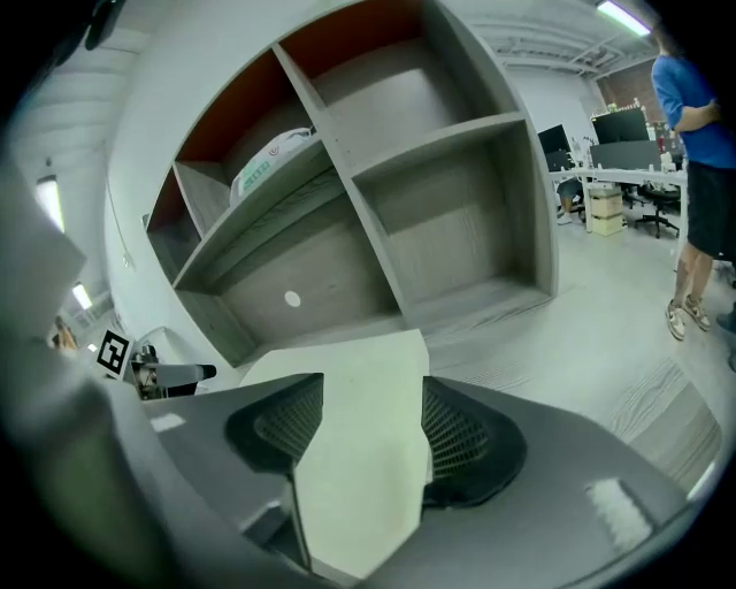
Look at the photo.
Query: How far back from the lens is the surface at (282, 191)?
Result: 10.9 in
Query: How much distance separates the camera from the surface at (528, 333)?
Result: 7.6 in
Query: So how far away from us is the surface at (340, 328) in this picture?
Result: 17.2 in
Query: Report the depth value at the surface at (304, 147).
Result: 7.0 in
Query: Which is nearer to us in this shot, the surface at (320, 227) or the surface at (314, 173)?
Result: the surface at (314, 173)
Query: Checking: how far is the surface at (489, 289) from my camera right now?
Result: 12.3 in
Query: Distance from the surface at (320, 227) to the surface at (304, 147)?
Result: 7.3 in
Query: how far apart the surface at (340, 328) and the surface at (282, 191)
Result: 13.3 in
